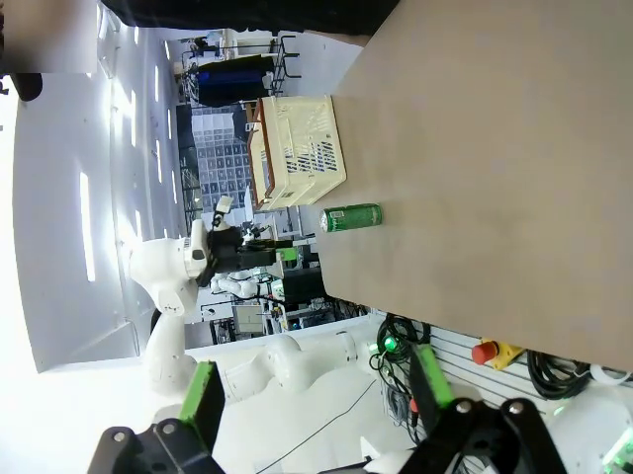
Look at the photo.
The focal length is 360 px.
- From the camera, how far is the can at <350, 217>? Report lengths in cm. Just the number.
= 76.5
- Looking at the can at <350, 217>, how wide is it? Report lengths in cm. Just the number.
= 5.4
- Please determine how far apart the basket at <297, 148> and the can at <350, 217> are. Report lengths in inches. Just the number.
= 11.6
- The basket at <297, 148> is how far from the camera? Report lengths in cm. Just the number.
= 93.8
